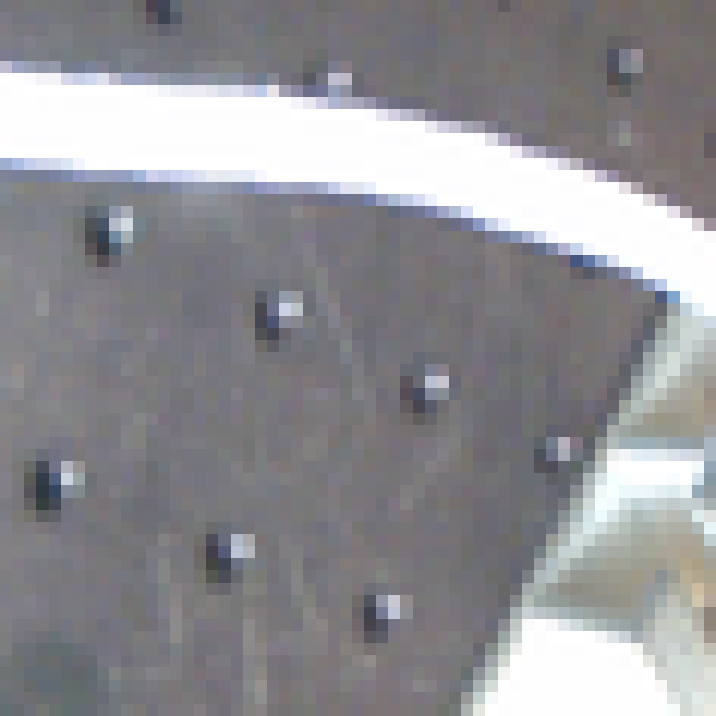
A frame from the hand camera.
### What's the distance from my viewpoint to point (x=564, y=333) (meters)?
~0.196 m.

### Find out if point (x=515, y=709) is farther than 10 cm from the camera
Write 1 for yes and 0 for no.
1

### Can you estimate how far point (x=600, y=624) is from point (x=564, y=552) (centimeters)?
~1.8 cm.

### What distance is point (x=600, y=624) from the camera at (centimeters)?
~17.7 cm.

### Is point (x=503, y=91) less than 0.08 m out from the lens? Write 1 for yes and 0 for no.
0

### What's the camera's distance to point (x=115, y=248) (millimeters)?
~161 mm.

